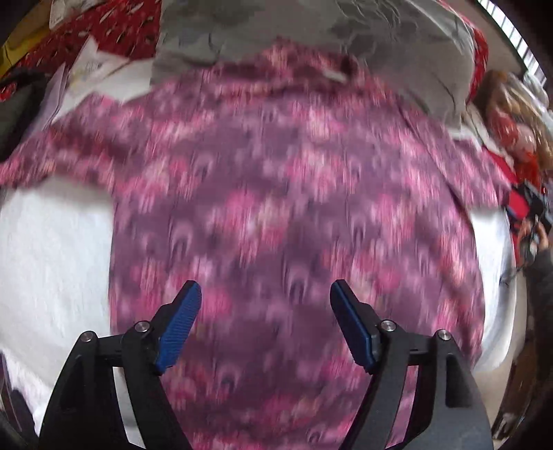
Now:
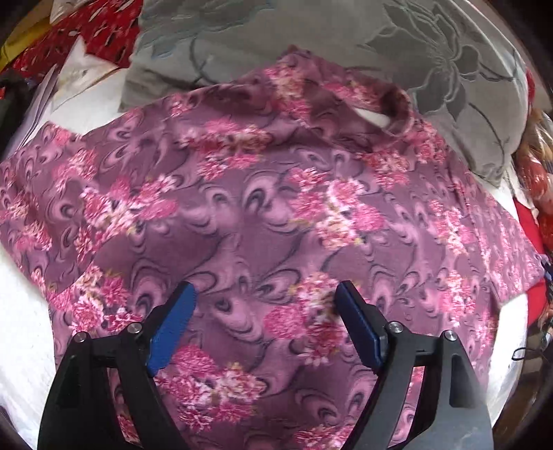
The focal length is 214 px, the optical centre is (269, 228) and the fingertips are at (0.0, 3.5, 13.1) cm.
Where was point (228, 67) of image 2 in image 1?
[238, 51]
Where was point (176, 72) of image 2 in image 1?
[199, 56]
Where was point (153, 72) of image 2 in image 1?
[179, 57]
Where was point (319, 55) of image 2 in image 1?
[295, 40]
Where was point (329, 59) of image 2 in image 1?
[302, 41]
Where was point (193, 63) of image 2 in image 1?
[211, 49]
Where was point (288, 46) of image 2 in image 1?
[275, 36]
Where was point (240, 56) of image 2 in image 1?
[245, 43]
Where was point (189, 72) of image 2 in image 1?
[209, 56]
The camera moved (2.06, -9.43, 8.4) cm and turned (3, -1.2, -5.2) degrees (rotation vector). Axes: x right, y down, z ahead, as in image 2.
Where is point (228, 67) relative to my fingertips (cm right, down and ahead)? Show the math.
Match in image 1: (238, 51)
Lens distortion: too large to triangulate
Depth ≈ 16.9 cm
Right of the camera ≈ -4.2 cm
Down from the camera ≈ -16.4 cm
Offset = (right, down, depth) − fingertips = (-4.2, -16.4, 16.9) − (0.0, 3.5, 13.1) = (-4.2, -19.9, 3.8) cm
Between the fingers? no
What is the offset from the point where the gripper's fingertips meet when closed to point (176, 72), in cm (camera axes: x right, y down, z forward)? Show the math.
Match in image 1: (199, 56)
Lens distortion: too large to triangulate
Depth ≈ 16.8 cm
Right of the camera ≈ -10.1 cm
Down from the camera ≈ -16.9 cm
Offset = (right, down, depth) − fingertips = (-10.1, -16.9, 16.8) − (0.0, 3.5, 13.1) = (-10.1, -20.4, 3.7) cm
Between the fingers? no
